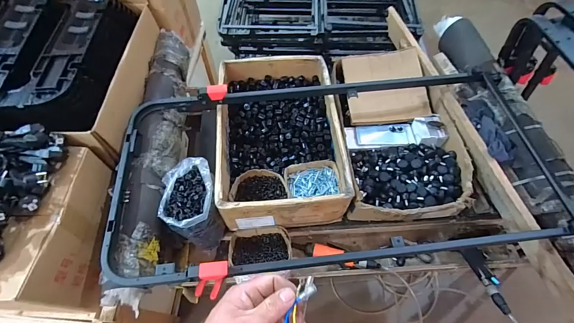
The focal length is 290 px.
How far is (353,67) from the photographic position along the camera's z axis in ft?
3.300

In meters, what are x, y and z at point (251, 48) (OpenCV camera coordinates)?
(-0.199, -0.627, 1.622)

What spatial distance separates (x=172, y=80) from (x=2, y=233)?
559 millimetres

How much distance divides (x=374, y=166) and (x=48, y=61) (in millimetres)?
923

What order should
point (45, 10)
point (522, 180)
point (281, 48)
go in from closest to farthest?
point (522, 180) < point (45, 10) < point (281, 48)

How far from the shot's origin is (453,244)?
820 millimetres

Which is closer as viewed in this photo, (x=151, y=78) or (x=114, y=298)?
(x=114, y=298)

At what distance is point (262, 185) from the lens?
866 mm

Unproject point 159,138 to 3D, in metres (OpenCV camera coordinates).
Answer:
(-0.345, -0.063, 0.786)

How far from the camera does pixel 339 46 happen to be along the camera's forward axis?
1650 millimetres

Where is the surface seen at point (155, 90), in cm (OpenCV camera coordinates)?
(-40.3, -21.6, 89.2)

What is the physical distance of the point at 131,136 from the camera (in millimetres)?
757

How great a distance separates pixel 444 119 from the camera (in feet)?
3.014

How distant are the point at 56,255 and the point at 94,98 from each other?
0.395 meters

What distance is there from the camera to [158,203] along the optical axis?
2.367 feet

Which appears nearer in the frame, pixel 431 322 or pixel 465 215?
pixel 465 215

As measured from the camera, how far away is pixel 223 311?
339 mm

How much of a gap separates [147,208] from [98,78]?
14.85 inches

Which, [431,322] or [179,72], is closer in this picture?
[179,72]

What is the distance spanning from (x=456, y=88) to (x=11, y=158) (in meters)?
1.219

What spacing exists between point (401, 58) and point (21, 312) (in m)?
1.348

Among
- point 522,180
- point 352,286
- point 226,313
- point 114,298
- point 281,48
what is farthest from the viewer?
point 281,48

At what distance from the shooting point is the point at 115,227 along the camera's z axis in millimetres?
644
